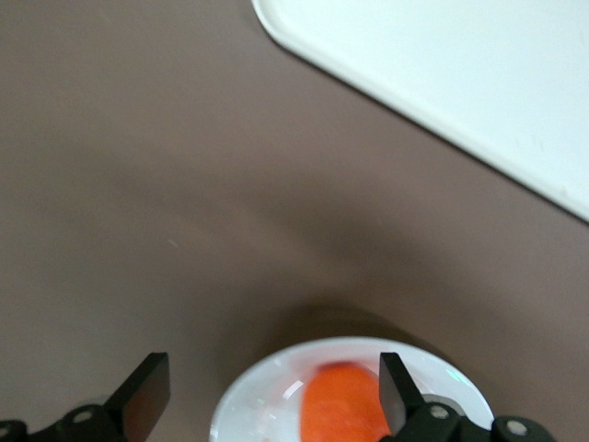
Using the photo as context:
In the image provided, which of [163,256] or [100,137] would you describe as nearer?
[100,137]

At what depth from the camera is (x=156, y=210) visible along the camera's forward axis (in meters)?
0.26

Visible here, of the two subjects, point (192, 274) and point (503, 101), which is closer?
point (503, 101)

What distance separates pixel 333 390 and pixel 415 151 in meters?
0.17

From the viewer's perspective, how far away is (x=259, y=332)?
289 millimetres

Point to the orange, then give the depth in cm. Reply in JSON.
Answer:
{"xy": [338, 405], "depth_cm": 24.3}

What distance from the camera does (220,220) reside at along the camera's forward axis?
25.9cm

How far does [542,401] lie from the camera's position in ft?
0.97

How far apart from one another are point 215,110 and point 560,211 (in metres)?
0.24

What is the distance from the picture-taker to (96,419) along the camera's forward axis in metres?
0.10

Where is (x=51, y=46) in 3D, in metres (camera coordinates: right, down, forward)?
(-0.157, -0.114, 0.226)

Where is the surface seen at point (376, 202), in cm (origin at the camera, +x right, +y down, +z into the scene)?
(5.5, -1.6, 24.8)

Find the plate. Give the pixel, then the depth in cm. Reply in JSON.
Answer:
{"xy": [253, 414], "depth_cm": 28.0}

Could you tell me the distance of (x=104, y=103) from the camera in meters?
0.24

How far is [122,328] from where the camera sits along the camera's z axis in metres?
0.30

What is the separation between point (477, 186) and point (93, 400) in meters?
0.37

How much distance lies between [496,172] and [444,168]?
0.116 feet

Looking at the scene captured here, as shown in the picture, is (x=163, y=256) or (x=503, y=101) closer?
(x=503, y=101)

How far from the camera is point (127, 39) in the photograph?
0.22m
